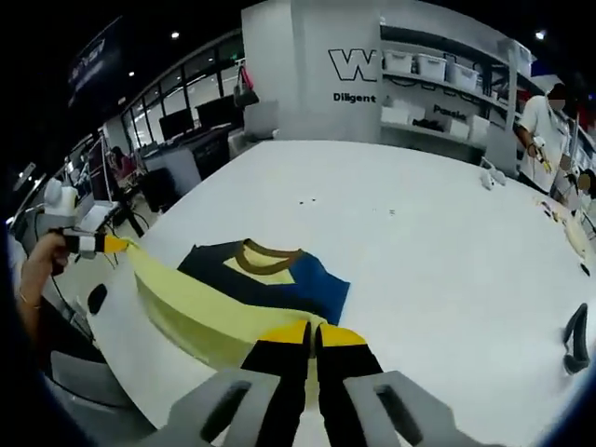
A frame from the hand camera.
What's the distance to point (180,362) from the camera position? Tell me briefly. It's about 208 millimetres away.
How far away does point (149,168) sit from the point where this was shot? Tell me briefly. Looks like 1919 millimetres.
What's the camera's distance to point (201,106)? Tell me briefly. Approximately 2621 millimetres.
